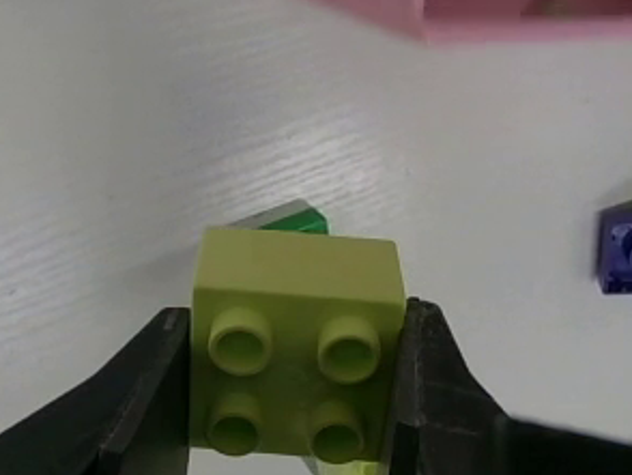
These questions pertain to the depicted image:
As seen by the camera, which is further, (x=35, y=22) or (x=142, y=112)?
(x=142, y=112)

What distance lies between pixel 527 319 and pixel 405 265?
0.224 feet

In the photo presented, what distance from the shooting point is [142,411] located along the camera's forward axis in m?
0.097

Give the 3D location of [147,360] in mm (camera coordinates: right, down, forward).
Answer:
(-23, 17, 114)

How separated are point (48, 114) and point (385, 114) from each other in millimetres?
103

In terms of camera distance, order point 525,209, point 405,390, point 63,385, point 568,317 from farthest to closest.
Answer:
1. point 568,317
2. point 525,209
3. point 63,385
4. point 405,390

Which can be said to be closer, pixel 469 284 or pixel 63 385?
pixel 63 385

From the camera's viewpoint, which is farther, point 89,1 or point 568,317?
point 568,317

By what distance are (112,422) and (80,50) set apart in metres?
0.144

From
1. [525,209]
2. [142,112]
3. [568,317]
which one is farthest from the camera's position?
[568,317]

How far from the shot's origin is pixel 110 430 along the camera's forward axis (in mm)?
91

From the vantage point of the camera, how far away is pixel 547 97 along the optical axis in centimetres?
29.2

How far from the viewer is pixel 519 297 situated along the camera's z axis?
12.76 inches

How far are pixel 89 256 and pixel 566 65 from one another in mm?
171

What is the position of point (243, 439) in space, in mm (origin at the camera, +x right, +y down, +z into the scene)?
(-12, 32, 134)

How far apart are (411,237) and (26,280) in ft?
0.416

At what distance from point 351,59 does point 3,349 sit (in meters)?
0.131

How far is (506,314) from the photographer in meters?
0.325

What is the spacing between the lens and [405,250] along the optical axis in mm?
290

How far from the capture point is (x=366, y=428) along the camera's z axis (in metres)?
0.134

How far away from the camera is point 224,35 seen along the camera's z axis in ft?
0.756

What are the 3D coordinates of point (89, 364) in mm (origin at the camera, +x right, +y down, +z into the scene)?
(-68, 38, 251)

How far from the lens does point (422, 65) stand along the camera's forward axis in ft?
0.864
